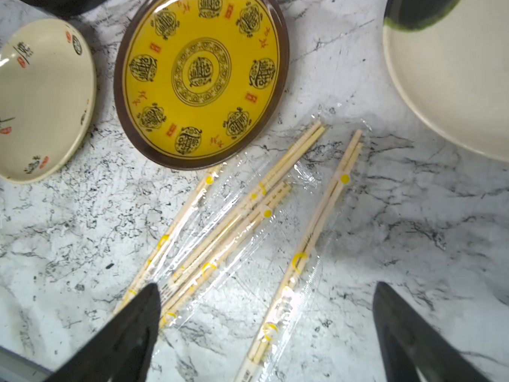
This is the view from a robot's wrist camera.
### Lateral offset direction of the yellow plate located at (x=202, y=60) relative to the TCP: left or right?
Left

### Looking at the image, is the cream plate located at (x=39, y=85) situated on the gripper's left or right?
Left

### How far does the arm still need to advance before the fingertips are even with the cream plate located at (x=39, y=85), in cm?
20.4 centimetres

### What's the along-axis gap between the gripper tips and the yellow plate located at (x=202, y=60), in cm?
16.1 centimetres

